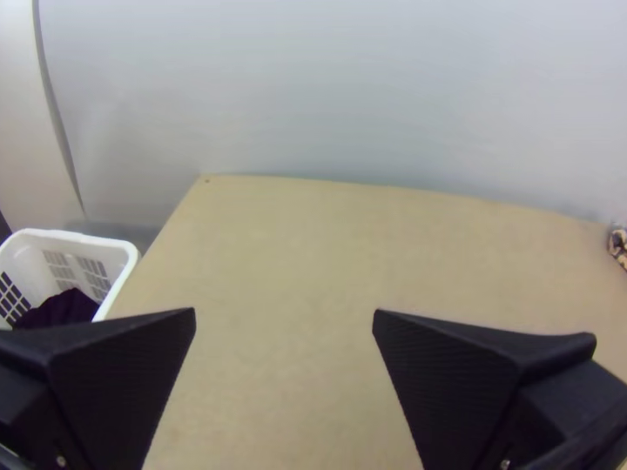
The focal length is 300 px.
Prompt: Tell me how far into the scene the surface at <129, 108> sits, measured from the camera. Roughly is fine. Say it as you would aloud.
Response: Forty-nine centimetres.

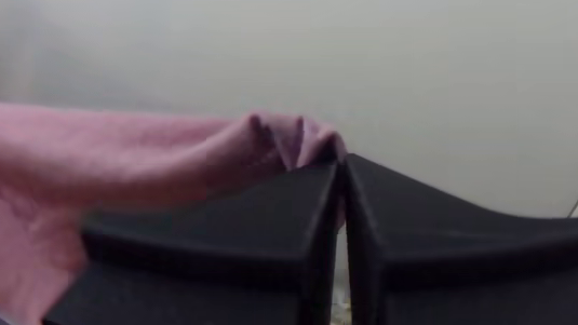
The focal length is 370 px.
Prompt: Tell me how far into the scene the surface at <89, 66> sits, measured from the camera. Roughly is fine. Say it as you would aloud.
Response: Seventy-two centimetres.

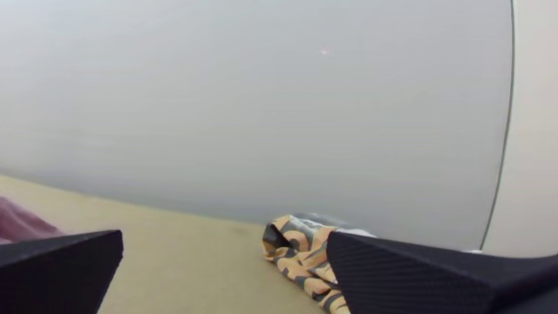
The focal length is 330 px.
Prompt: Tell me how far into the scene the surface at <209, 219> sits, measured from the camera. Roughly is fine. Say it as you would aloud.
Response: Fifty-five centimetres.

